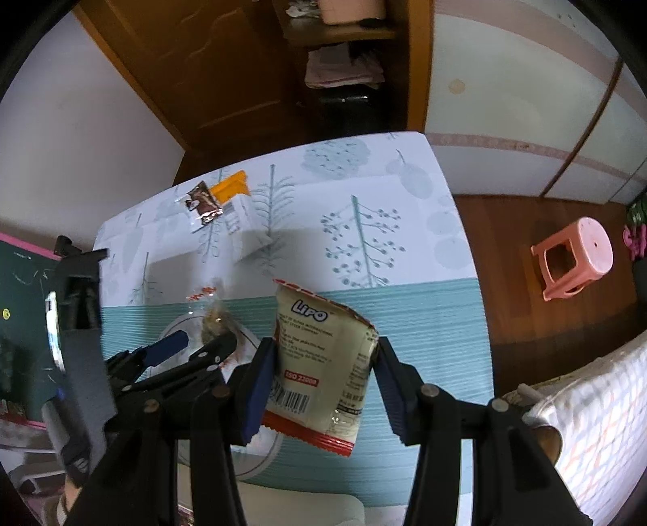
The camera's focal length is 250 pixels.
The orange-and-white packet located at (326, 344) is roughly forty millimetres across.
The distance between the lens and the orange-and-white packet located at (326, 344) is ninety-nine millimetres.
